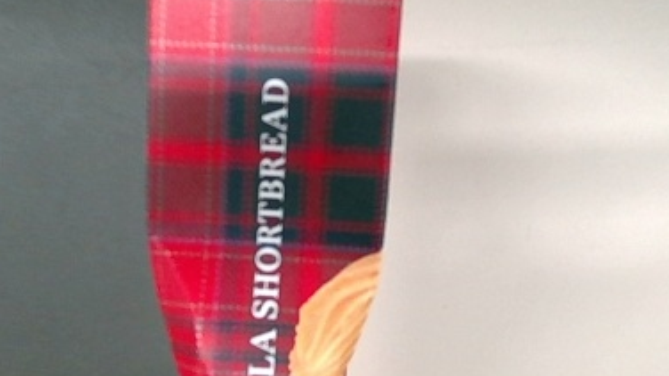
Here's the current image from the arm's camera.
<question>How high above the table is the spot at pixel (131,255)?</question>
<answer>0 mm</answer>
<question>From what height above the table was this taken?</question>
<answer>338 mm</answer>
